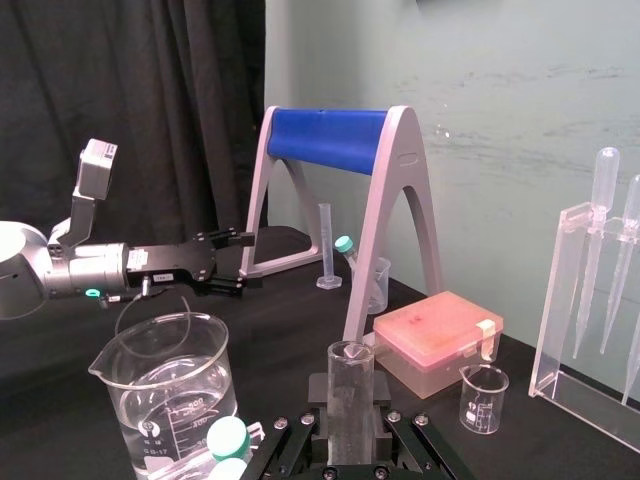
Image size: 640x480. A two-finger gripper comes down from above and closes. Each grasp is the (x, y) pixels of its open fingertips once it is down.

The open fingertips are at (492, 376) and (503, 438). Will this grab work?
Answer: Yes

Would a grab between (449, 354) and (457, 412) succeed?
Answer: No

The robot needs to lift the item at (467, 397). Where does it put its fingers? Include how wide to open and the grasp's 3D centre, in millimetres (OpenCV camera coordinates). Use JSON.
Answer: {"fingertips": [[446, 393], [518, 411]], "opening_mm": 62, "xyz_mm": [144, 143, 358]}

